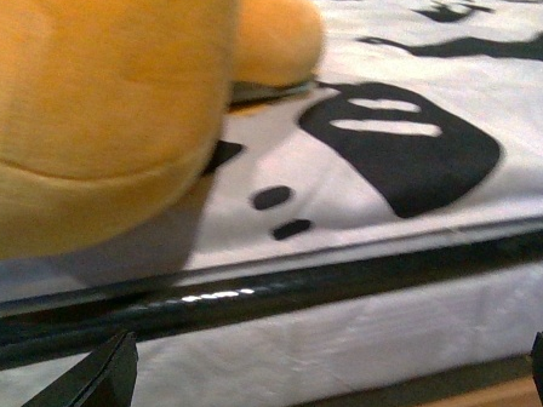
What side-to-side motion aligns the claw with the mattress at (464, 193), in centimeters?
6.1 right
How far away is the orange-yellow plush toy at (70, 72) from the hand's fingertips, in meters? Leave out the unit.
0.075
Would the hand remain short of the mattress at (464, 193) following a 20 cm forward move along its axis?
No
